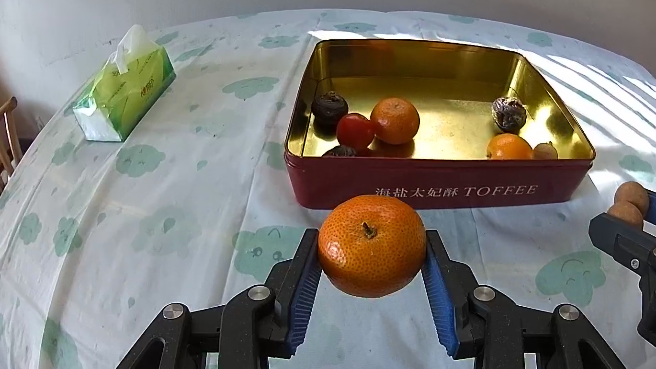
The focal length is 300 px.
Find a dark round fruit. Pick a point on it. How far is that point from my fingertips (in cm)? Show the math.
Where the fingertips would meet: pixel (370, 236), depth ≈ 13.1 cm
Dark round fruit: pixel (330, 107), depth ≈ 25.9 cm
Ahead = object depth − fingertip depth = 25.9 − 13.1 = 12.8 cm
Right of the fingertips ≈ -3.6 cm
Down from the fingertips ≈ -8.2 cm
Straight-line distance = √(ahead² + right² + down²) = √(12.8² + (-3.6)² + (-8.2)²) = 15.6 cm
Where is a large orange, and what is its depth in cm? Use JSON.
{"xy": [372, 241], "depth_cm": 9.8}
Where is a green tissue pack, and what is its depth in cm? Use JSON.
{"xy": [138, 72], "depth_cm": 26.9}
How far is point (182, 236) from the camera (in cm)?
18.4
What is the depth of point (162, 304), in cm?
14.5
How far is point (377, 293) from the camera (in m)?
0.099
